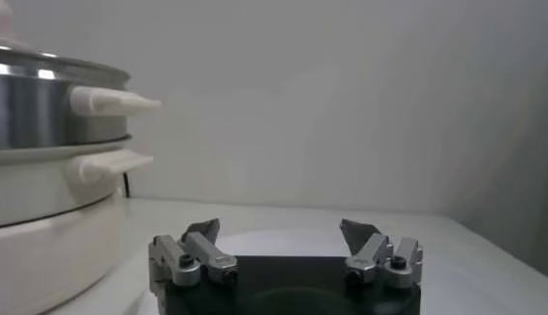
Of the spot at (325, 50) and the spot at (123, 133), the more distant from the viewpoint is the spot at (325, 50).
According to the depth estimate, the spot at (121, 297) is 31 cm from the camera.
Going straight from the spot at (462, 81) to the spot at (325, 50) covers 26 cm.
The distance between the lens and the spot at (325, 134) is 63 cm.
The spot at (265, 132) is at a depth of 63 cm.
